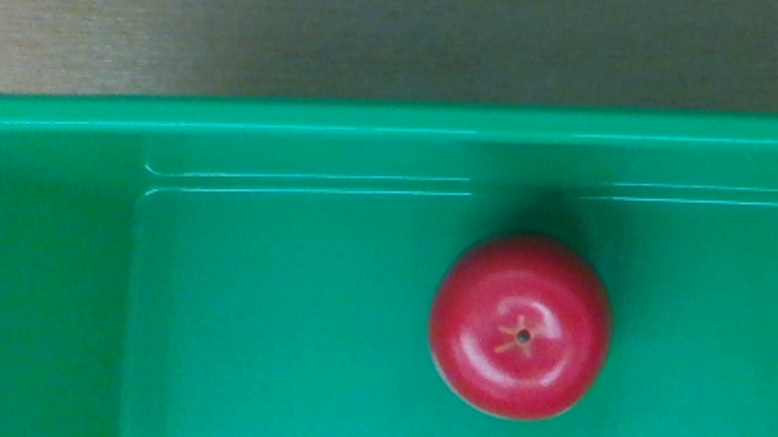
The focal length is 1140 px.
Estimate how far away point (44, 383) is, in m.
0.45
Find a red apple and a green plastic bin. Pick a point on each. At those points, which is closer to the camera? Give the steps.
Red apple: at (522, 308), depth ≈ 44.6 cm
Green plastic bin: at (192, 284), depth ≈ 51.3 cm
Comparison: 44.6 < 51.3
Closer: red apple
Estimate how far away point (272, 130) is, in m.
0.39
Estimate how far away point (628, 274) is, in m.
0.52
